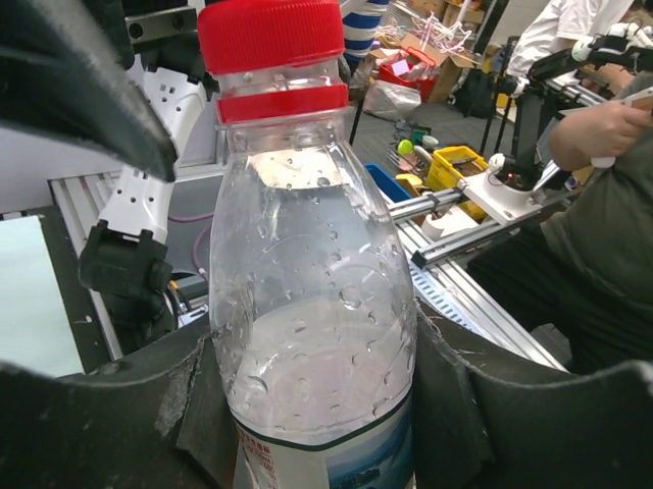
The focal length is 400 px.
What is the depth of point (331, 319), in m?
0.087
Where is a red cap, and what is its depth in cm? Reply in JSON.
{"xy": [246, 35], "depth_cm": 7.9}
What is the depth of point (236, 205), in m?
0.092
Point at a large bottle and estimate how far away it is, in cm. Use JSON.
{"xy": [313, 306], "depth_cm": 8.6}
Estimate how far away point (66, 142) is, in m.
0.115
